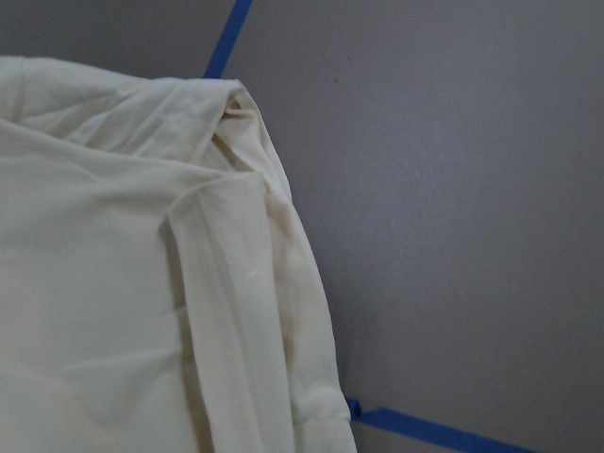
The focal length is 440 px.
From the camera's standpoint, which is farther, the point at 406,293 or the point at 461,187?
the point at 461,187

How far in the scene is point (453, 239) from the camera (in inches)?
10.09

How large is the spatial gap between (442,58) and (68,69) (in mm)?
236

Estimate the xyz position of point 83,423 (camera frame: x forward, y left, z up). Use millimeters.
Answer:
(186, 94, -85)

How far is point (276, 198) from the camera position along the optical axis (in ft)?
0.76

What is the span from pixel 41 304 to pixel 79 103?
4.29 inches

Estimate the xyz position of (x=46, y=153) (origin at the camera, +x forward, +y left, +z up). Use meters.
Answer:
(0.224, 0.132, 0.037)

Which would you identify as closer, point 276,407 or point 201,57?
point 276,407

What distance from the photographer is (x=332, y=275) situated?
0.24 meters

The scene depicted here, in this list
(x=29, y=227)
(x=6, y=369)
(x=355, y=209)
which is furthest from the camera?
(x=355, y=209)

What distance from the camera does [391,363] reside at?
0.23 m

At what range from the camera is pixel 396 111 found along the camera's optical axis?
0.918 feet

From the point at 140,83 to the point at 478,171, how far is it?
210 millimetres

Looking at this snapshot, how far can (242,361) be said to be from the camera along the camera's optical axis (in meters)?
0.20

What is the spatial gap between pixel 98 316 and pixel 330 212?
13.0 centimetres

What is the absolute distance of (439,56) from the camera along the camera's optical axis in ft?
0.99

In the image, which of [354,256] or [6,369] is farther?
[354,256]

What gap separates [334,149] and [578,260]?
164mm

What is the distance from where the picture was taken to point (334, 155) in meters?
0.26

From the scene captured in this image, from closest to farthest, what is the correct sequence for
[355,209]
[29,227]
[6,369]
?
[6,369] < [29,227] < [355,209]

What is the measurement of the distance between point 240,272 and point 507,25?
0.903ft

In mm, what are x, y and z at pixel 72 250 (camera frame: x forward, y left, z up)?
(213, 113, -12)

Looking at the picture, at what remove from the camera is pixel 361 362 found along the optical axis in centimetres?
22.4
